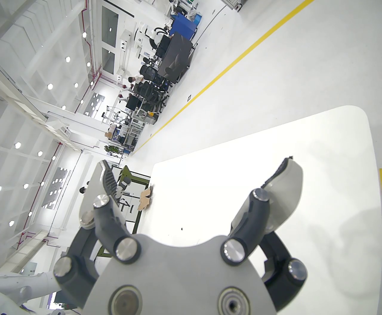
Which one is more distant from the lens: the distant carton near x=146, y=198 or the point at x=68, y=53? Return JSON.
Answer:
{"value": "point at x=68, y=53"}
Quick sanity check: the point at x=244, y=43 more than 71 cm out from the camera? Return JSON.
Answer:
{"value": true}
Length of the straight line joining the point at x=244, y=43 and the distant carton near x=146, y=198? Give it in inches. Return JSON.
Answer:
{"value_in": 79.2}
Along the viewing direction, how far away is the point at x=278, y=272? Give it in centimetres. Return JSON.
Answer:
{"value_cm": 6.4}
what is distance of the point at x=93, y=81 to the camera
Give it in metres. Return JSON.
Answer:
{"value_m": 6.100}
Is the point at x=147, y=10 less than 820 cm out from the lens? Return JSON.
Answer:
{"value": true}
